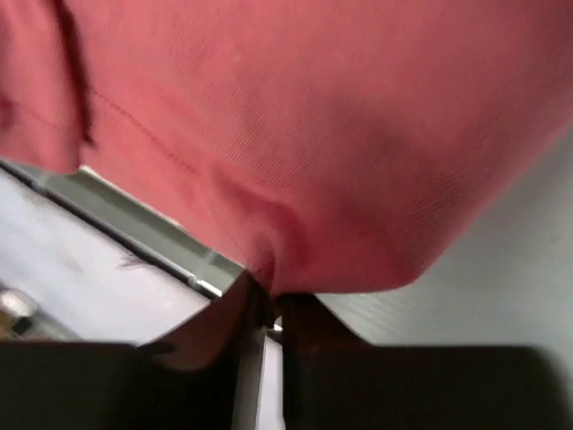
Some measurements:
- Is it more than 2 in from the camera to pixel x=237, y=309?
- Yes.
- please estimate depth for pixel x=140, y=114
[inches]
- About 5.1 in.
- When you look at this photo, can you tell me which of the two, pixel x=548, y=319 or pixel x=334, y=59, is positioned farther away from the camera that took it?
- Pixel x=548, y=319.
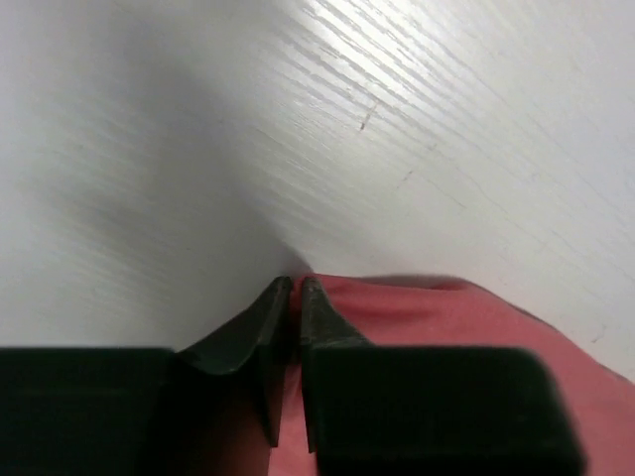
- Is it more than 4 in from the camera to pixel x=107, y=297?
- Yes.
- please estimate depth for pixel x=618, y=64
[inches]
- About 4.8 in.
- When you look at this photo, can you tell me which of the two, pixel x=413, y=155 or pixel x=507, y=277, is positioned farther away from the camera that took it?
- Pixel x=507, y=277.
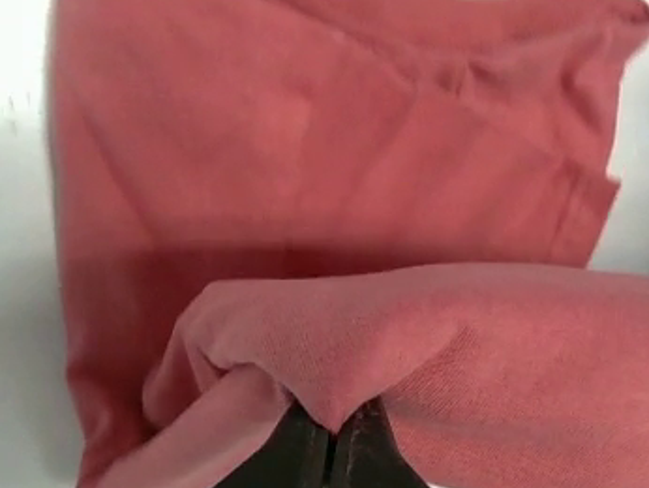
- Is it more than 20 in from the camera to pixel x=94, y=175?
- No.
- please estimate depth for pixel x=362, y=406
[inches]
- About 5.0 in.
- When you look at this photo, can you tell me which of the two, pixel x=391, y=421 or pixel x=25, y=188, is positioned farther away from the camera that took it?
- Pixel x=25, y=188.
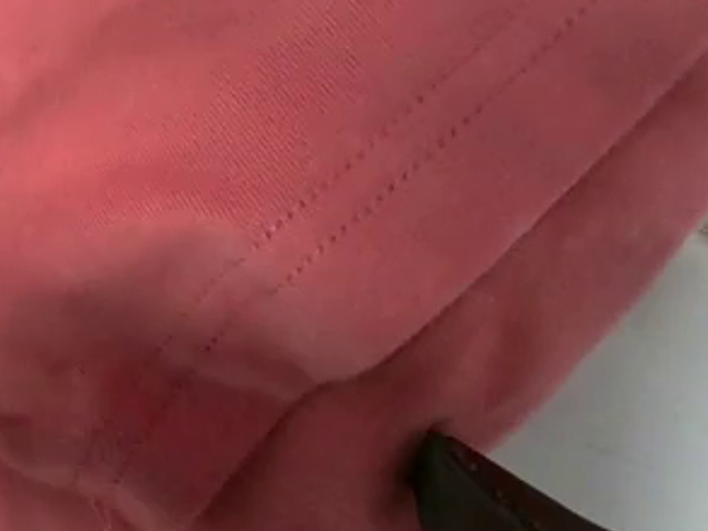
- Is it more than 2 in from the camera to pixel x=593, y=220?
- Yes.
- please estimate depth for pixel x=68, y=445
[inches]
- About 5.7 in.
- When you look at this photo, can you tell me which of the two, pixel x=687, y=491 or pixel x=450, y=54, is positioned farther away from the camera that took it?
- Pixel x=687, y=491.
